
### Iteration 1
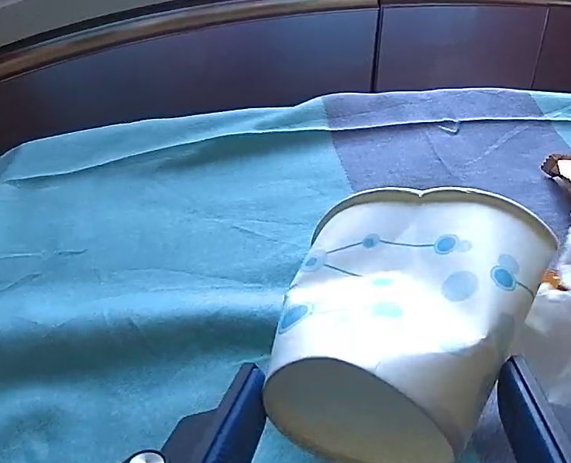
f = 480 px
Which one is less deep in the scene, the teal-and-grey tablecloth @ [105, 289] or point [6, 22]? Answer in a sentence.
I'd say the teal-and-grey tablecloth @ [105, 289].

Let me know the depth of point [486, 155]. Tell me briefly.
Estimated at 28 centimetres.

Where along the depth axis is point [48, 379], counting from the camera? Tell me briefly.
Maybe 17 centimetres.

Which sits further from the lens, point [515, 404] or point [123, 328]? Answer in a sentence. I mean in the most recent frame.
The farther one is point [123, 328].


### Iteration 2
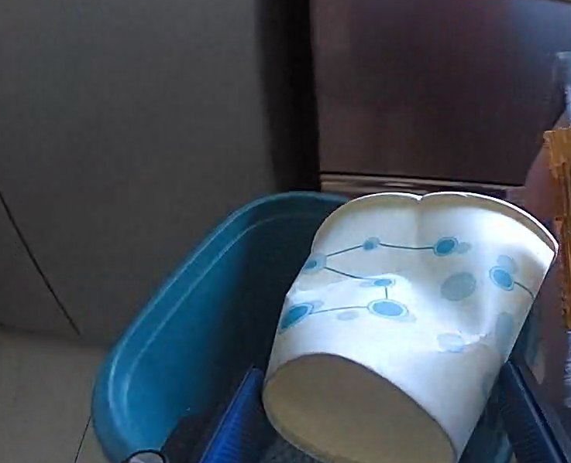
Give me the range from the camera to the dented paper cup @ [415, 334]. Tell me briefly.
Maybe 11 centimetres.


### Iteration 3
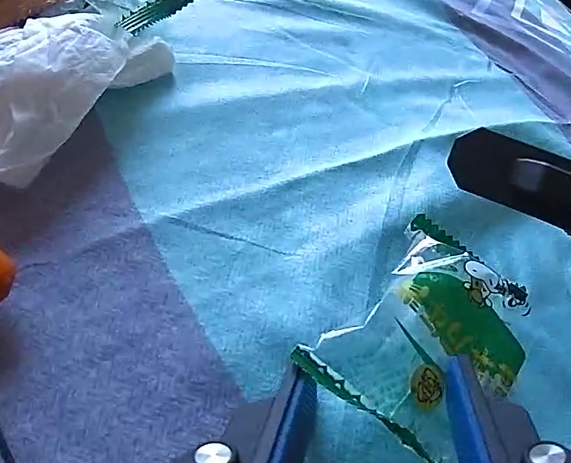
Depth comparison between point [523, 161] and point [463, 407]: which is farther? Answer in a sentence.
I'd go with point [523, 161].

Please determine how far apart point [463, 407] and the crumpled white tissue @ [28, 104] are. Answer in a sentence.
I'd say 14 centimetres.


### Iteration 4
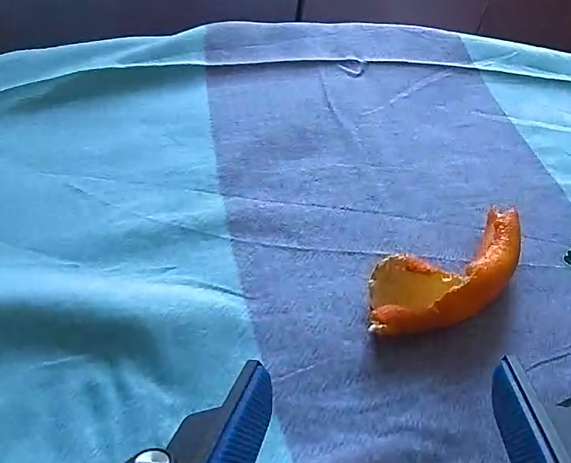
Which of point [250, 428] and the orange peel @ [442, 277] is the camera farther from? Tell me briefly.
Farther: the orange peel @ [442, 277]

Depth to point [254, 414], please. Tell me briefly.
11 centimetres.

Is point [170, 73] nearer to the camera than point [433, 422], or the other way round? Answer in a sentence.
Point [433, 422] is the nearer one.

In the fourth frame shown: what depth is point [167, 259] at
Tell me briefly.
Estimated at 17 centimetres.

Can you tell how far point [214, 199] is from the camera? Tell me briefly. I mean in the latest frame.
Approximately 19 centimetres.

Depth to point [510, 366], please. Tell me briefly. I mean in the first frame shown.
Roughly 10 centimetres from the viewpoint.

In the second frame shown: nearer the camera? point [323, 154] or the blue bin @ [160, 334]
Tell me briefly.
The blue bin @ [160, 334], by the look of it.

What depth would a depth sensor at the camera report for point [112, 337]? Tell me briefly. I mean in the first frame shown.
18 centimetres.

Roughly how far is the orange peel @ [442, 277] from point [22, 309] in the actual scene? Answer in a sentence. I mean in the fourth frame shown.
It comes to 14 centimetres.

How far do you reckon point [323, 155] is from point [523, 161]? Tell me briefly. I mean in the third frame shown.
Looks like 8 centimetres.

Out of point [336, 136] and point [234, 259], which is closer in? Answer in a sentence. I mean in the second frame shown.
Point [234, 259] sits closer.

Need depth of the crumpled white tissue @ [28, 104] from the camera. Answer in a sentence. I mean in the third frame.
It's 13 centimetres away.

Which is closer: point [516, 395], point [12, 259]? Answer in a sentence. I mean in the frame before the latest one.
Pretty sure it's point [12, 259].

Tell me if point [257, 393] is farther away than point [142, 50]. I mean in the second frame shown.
No.

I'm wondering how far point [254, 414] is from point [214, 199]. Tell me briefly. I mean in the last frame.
Somewhere around 10 centimetres.

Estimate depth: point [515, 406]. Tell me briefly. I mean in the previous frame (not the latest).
Looks like 9 centimetres.

